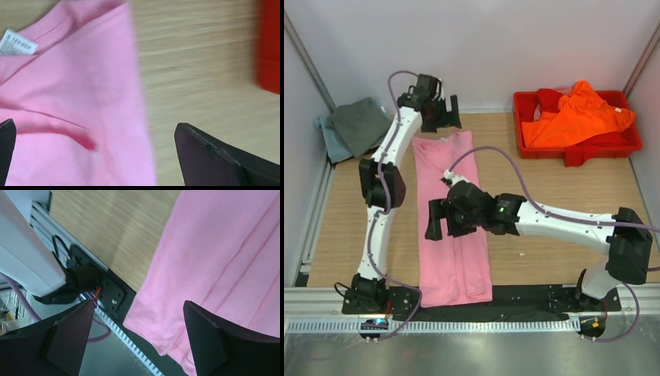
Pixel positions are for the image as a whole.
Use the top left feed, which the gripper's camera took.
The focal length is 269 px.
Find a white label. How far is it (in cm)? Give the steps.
Position in the image: (15, 44)
Edge pixels: (0, 41), (27, 55)
Size in pixels = sqrt((27 - 0)**2 + (55 - 41)**2) = 30 px
Physical size ~ 2.6 cm
Distance = focal length * physical size / size in pixels = 269 * 2.6 / 30 = 23.3 cm
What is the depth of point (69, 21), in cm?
25.0
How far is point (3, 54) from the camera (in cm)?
24.0
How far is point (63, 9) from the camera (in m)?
0.246
